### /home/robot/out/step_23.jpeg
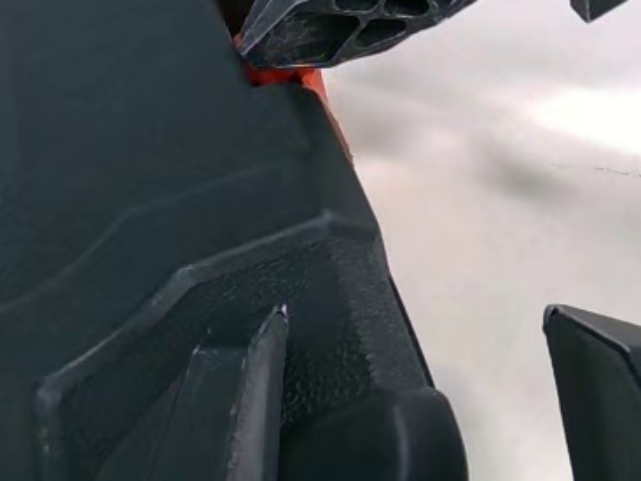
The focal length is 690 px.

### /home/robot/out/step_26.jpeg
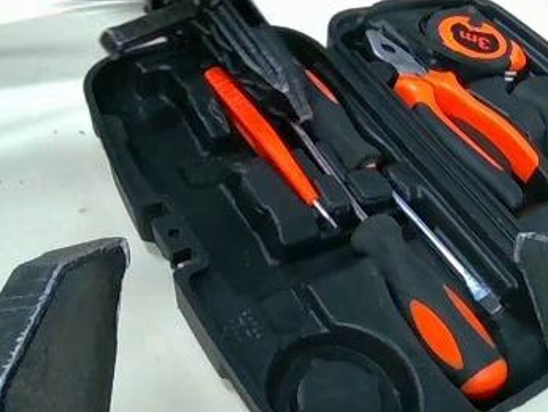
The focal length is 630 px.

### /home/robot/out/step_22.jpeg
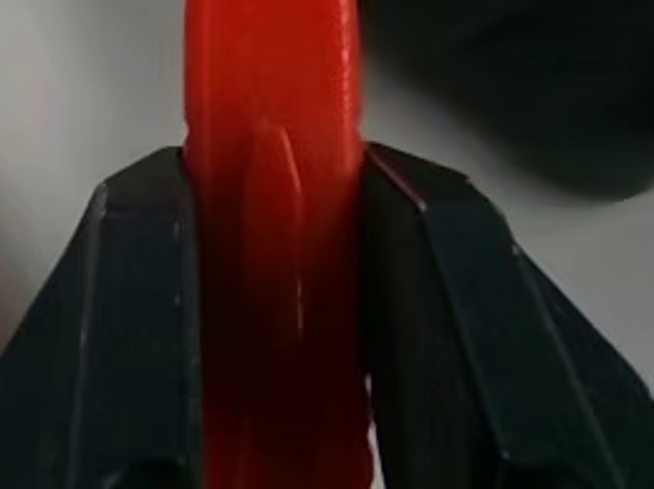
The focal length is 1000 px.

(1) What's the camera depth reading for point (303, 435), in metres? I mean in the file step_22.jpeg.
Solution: It's about 0.09m away.
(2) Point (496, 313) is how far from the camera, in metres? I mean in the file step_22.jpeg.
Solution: Approximately 0.07m.
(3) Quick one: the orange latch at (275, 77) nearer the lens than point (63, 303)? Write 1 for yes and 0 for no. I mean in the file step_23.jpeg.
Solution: 0
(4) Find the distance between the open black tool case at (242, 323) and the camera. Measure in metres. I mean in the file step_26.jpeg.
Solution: Estimated at 0.25m.
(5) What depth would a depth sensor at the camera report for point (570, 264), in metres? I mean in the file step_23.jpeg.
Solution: That's 0.17m.
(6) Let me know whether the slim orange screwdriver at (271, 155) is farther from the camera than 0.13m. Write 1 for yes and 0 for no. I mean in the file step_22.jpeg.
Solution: 0
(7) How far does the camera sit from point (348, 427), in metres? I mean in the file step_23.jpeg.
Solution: It's 0.09m away.
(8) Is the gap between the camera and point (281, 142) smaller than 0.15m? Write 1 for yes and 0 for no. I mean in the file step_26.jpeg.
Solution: 0
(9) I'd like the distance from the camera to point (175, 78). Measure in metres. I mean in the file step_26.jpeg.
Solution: 0.32m or so.
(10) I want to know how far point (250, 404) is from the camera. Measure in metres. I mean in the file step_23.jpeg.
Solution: Roughly 0.08m.
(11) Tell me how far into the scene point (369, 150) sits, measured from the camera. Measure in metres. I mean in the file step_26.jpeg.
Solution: That's 0.31m.
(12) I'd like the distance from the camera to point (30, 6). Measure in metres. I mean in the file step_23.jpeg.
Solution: Estimated at 0.15m.
